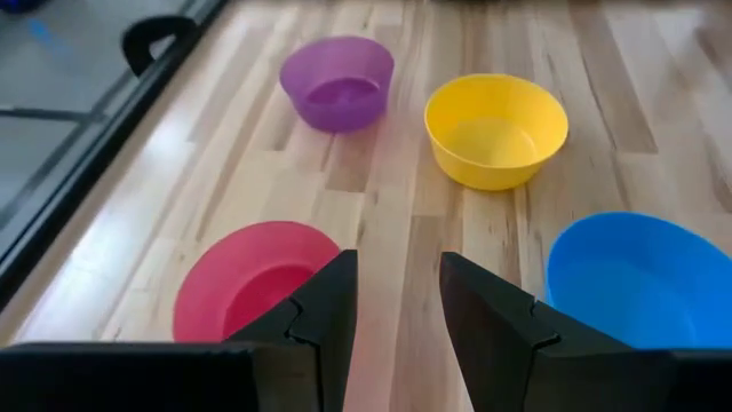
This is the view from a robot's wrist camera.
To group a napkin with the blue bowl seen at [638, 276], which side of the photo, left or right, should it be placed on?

Right.

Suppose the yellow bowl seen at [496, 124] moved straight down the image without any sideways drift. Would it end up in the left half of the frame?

No.

